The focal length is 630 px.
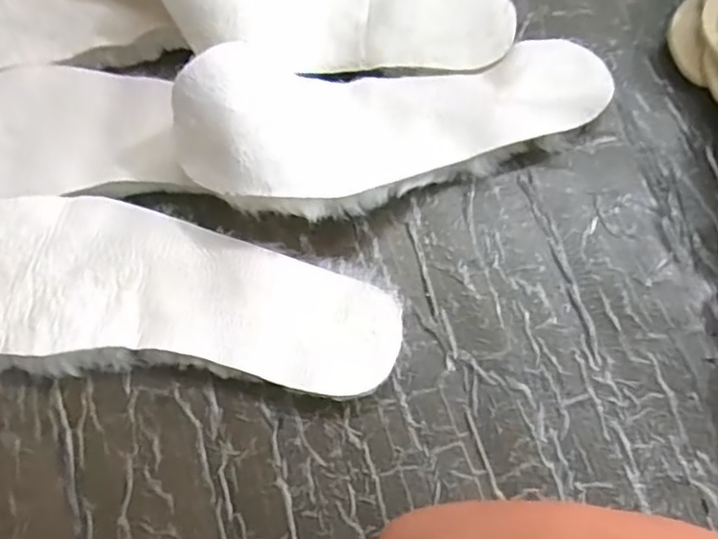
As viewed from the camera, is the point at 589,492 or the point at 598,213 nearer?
the point at 589,492

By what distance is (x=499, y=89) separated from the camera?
37.1cm

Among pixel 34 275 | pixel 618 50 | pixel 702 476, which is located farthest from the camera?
pixel 618 50

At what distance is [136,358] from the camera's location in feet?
1.092

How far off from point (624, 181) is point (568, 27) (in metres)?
0.115

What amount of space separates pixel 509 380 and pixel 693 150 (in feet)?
0.582

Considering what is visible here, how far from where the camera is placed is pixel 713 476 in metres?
0.303

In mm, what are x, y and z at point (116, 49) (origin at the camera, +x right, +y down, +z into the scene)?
(-155, -141, 404)

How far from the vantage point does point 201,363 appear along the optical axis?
328 mm

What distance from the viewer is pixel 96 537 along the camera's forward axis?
0.311 m

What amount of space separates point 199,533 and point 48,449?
9.4 cm

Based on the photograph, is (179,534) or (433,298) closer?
(179,534)

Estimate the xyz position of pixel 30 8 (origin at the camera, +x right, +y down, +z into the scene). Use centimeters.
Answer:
(-21.6, -17.2, 41.5)

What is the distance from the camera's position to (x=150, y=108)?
0.392 m

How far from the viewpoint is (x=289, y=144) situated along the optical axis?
1.065 ft

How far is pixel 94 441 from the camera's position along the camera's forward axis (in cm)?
33.0

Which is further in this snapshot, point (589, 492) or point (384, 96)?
point (384, 96)

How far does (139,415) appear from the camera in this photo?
13.12 inches

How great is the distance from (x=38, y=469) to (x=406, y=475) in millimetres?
190

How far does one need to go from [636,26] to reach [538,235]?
0.162m

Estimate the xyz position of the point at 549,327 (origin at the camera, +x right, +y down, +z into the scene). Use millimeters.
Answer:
(102, 31, 337)

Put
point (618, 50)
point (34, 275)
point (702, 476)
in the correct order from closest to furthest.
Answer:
1. point (702, 476)
2. point (34, 275)
3. point (618, 50)

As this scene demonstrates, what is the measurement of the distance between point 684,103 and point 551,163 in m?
0.091
